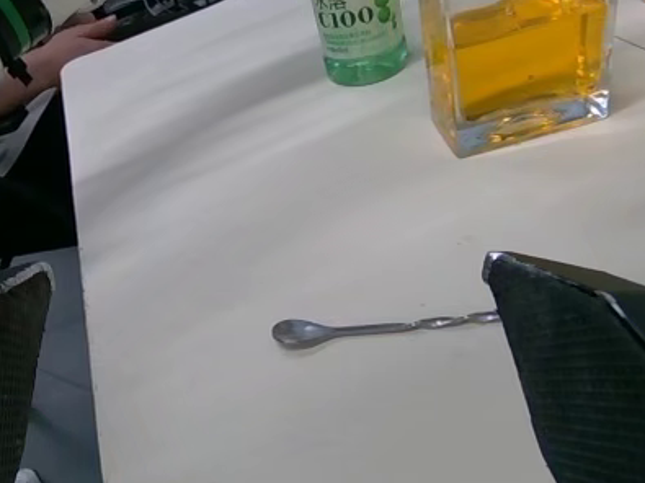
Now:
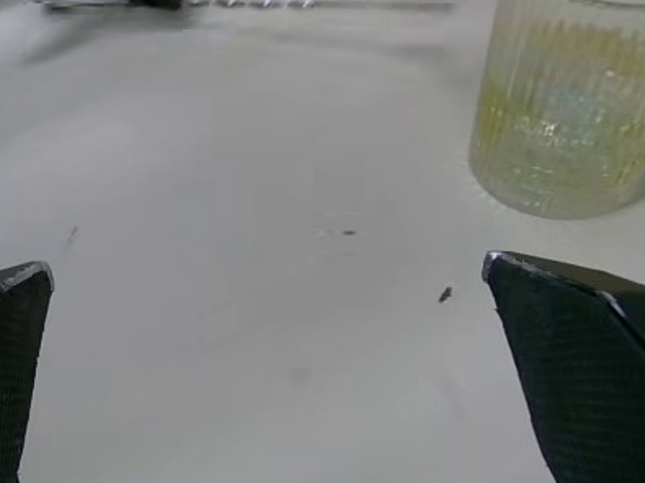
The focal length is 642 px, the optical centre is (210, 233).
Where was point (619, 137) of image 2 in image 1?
out of view
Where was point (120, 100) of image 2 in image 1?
[250, 329]
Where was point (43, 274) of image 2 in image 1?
on the gripper
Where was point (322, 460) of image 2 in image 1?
out of view
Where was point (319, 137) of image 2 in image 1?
[470, 387]
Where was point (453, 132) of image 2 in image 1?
hidden
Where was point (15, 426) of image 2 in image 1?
on the gripper
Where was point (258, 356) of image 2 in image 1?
out of view
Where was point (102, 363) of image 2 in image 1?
out of view
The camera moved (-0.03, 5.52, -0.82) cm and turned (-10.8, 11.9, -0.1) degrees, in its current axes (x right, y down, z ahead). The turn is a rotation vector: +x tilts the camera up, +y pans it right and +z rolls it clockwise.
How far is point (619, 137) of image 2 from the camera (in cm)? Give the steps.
Same point in image 1: out of view, so can't triangulate
Depth by eye: about 22.0 cm
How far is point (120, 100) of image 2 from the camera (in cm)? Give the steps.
Same point in image 1: (250, 329)
Lens distortion: small
Corrected for the turn = (250, 329) rotated by (10.8, -11.9, 0.1) degrees = (116, 207)
Shift in y = 207 - 100 = 107 px
Pixels from centre = 207 - 233 = -26 px
Depth = (focal length * move down - pixels from centre * move ahead) / shift = (642 * 5.52 - (-26) * (-0.82)) / 107 = (3543.84 - 21.32) / 107 = 3522.52 / 107 = 32.9 cm
